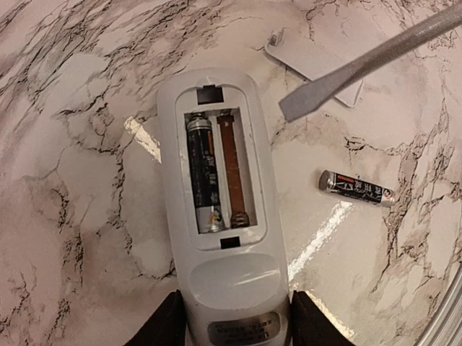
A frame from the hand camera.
The straight-line distance between the gripper tips and the battery at <336, 183> is 6.8cm.
